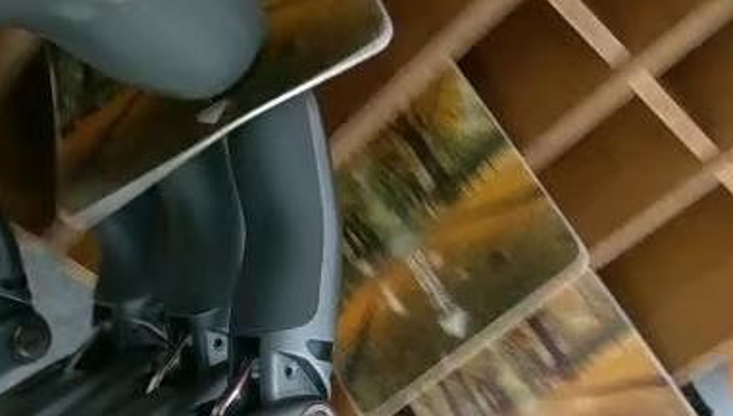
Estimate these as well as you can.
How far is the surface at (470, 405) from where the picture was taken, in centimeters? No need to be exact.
18 centimeters.

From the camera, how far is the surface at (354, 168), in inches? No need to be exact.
6 inches.

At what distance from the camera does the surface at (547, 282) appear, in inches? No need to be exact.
5 inches.

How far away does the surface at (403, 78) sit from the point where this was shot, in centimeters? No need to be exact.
14 centimeters.

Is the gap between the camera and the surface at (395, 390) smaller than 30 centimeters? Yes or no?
Yes.

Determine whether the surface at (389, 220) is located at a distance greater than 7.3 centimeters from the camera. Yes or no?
Yes.

